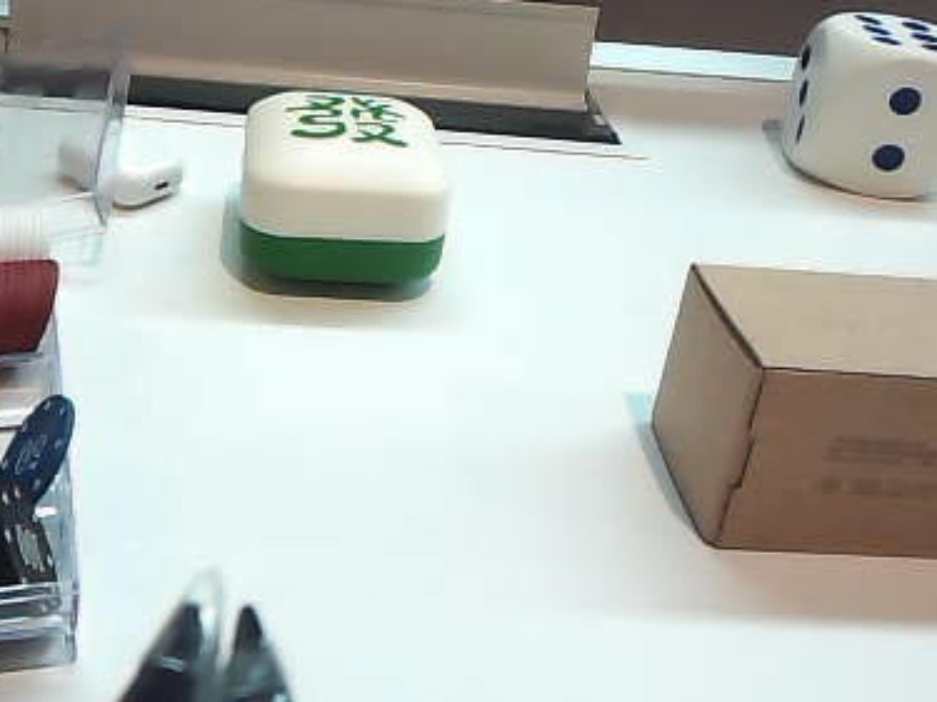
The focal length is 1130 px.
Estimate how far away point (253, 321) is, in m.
0.453
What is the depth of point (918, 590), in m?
0.348
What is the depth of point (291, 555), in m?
0.339
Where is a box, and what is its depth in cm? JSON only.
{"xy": [843, 413], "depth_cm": 33.8}
